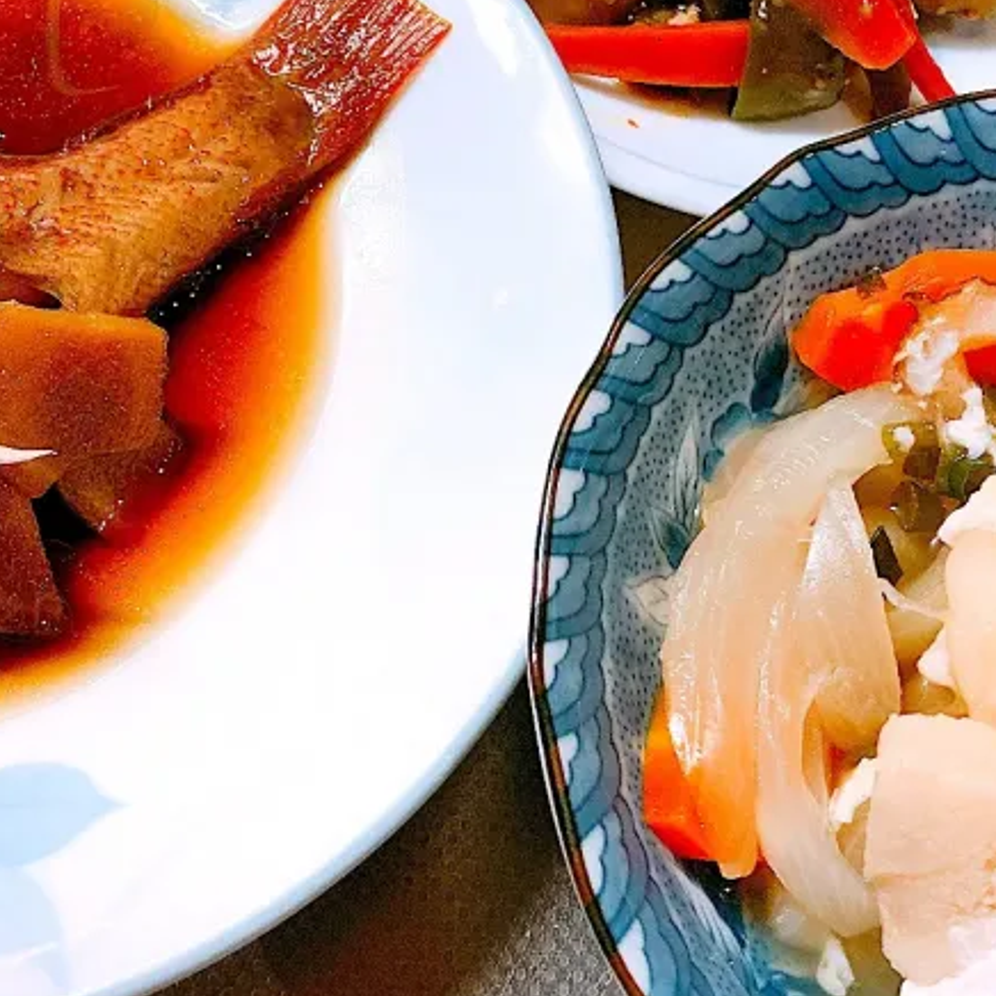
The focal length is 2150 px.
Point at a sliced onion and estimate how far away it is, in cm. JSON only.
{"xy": [754, 595], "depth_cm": 30.2}
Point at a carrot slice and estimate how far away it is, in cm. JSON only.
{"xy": [894, 302], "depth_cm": 32.2}
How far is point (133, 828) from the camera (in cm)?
31.9
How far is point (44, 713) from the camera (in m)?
0.34
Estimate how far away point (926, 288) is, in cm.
32.3
